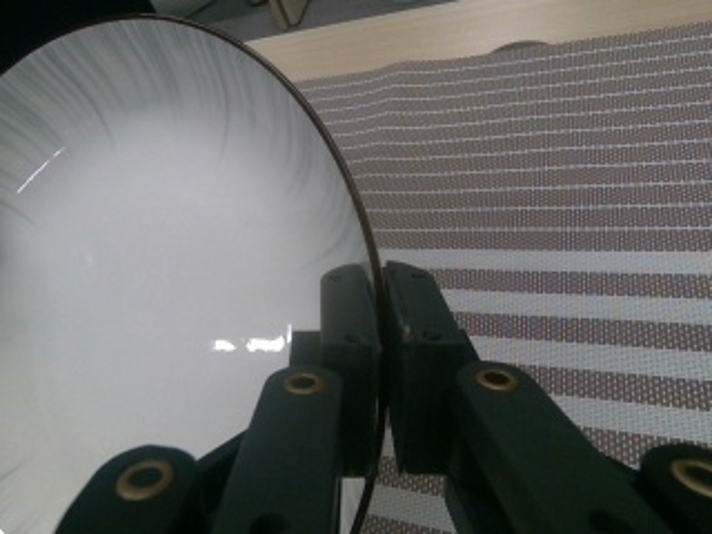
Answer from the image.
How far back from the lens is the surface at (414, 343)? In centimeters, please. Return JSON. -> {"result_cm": 7.5}
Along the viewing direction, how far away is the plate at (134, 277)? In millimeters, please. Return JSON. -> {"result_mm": 171}
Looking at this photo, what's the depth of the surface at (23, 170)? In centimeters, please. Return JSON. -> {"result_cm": 16.7}
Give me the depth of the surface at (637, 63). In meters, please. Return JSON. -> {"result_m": 0.281}
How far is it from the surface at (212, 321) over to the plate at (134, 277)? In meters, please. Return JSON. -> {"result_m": 0.035}
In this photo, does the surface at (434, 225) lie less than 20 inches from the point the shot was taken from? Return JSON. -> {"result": true}
